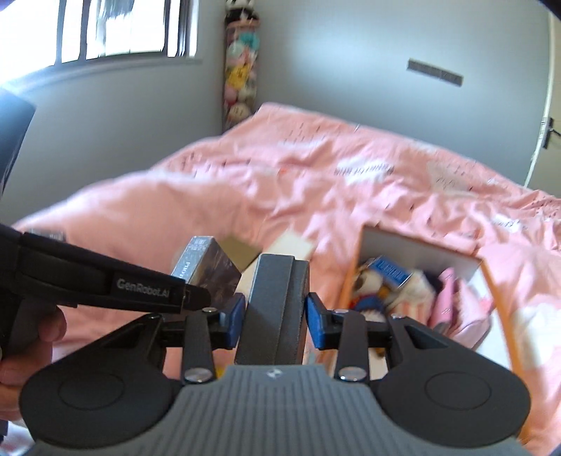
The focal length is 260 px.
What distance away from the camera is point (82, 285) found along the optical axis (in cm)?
7.3

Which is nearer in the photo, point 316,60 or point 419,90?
point 419,90

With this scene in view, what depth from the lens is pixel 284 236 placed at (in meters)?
0.433

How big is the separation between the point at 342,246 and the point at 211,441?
427 mm

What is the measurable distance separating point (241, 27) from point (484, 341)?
7.452 feet

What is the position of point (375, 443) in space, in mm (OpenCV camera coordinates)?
(18, 37, 34)

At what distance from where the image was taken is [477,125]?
1.372 m

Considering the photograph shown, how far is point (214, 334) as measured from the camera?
0.301ft

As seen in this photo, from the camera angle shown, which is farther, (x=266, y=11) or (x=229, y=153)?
(x=266, y=11)

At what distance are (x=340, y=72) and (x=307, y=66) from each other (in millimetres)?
264

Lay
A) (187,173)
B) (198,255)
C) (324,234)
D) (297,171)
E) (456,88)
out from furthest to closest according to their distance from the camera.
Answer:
1. (456,88)
2. (297,171)
3. (187,173)
4. (324,234)
5. (198,255)

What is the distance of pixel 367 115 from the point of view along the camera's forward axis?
1726 mm

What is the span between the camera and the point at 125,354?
0.058 metres

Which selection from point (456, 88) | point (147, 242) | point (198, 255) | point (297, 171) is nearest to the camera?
point (198, 255)

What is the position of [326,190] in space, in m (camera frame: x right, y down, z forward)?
(0.120, -0.108, 0.608)

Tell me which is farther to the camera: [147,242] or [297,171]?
[297,171]

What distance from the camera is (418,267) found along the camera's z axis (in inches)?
14.30

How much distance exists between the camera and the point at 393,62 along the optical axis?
1453 mm

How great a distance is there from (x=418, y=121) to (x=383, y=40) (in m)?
0.666

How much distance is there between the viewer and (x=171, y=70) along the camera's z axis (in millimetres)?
1393

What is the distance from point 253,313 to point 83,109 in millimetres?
1479

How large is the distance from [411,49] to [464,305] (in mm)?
1923

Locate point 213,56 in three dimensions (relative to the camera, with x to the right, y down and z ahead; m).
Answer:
(-0.487, -1.395, 1.656)
